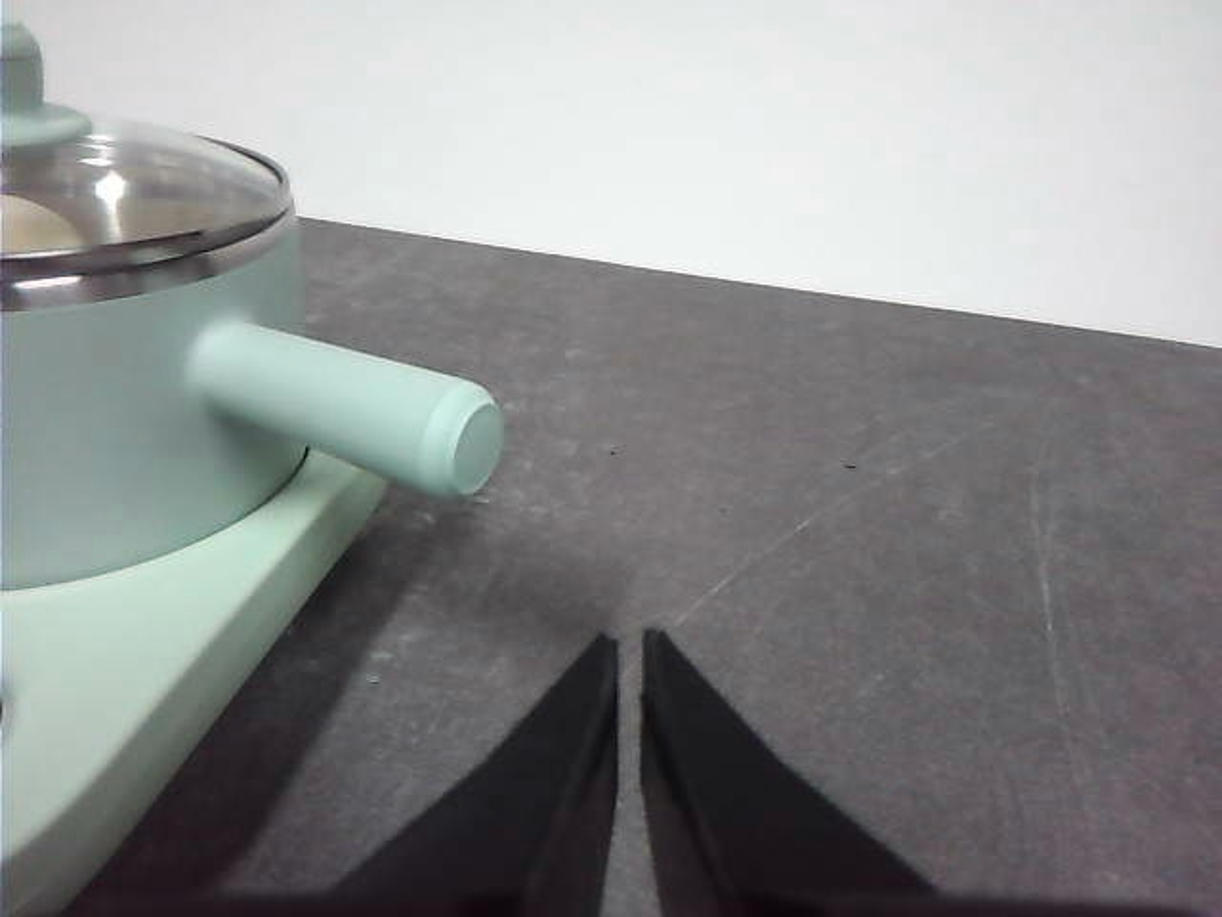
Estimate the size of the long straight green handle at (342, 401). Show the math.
Real size ≈ 8.8 cm
Edge pixels: (193, 352), (499, 454)
Size in pixels = √((499 − 193)² + (454 − 352)²) = 323 px
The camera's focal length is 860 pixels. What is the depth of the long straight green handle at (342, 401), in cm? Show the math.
Depth = focal length × real size ÷ size in pixels = 860 × 8.8 ÷ 323 = 23.4 cm
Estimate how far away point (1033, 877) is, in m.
0.255
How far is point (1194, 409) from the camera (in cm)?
57.6
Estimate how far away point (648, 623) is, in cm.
33.6
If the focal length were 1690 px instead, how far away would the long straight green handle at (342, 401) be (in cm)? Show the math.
Depth = focal length × real size ÷ size in pixels = 1690 × 8.8 ÷ 323 = 46.0 cm
